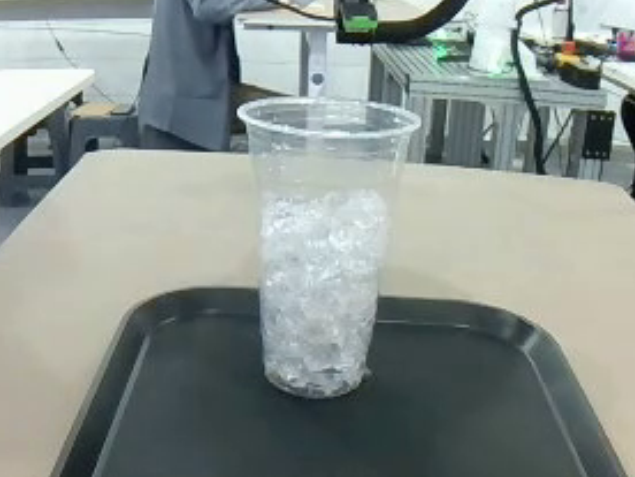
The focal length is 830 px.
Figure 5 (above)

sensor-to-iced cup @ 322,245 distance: 0.40 metres
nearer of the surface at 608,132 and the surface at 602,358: the surface at 602,358
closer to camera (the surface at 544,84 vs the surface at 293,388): the surface at 293,388
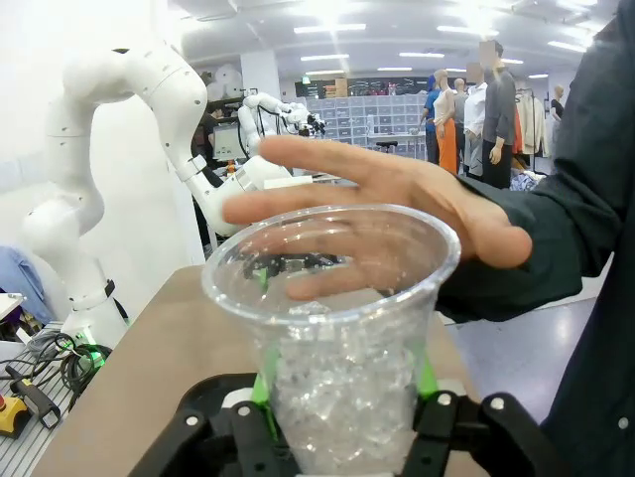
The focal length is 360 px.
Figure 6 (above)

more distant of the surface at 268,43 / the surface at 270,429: the surface at 268,43
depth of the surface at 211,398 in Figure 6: 0.45 metres
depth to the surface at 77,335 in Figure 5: 0.50 metres
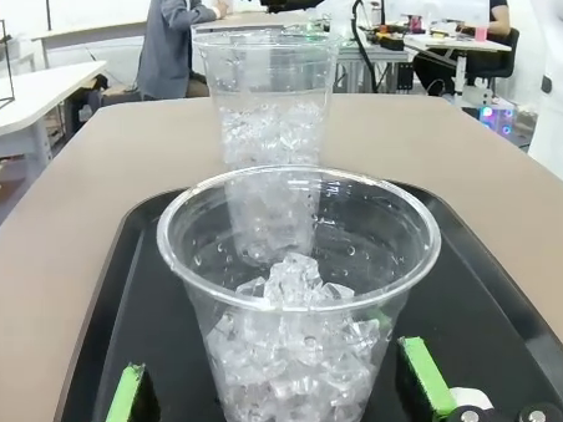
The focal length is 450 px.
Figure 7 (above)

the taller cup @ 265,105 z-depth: 0.24 metres
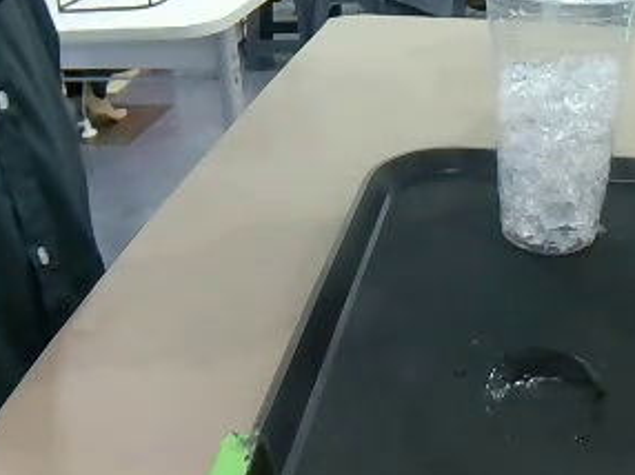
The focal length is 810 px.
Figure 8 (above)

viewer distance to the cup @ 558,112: 0.38 metres
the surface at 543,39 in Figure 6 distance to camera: 3.97 metres
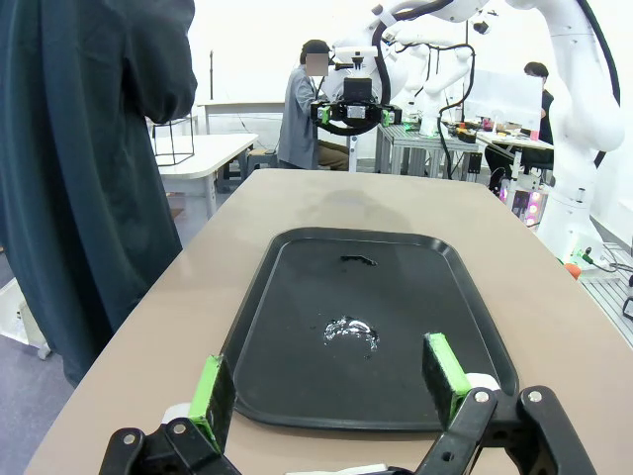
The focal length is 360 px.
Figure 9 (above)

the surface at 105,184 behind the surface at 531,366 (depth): 0.09 metres
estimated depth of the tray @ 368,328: 0.36 metres
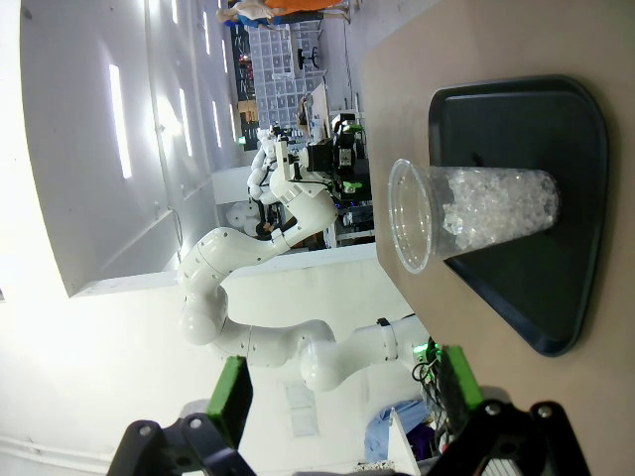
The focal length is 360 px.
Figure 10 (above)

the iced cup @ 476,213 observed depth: 0.25 metres
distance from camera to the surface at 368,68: 0.80 metres
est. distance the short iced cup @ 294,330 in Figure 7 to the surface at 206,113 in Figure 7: 0.55 metres
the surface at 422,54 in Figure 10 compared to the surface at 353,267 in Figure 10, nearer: the surface at 422,54 in Figure 10
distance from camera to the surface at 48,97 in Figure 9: 0.29 metres
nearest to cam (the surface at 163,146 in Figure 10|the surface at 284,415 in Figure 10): the surface at 284,415 in Figure 10
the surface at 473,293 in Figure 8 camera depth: 0.41 metres
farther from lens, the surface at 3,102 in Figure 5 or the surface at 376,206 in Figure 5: the surface at 3,102 in Figure 5
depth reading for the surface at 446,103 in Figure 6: 3.51 metres
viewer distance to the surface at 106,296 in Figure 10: 1.92 metres
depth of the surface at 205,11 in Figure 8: 0.92 metres
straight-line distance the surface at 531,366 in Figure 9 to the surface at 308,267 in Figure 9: 0.29 metres
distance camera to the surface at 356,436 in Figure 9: 0.24 metres
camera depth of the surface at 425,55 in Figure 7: 2.61 metres
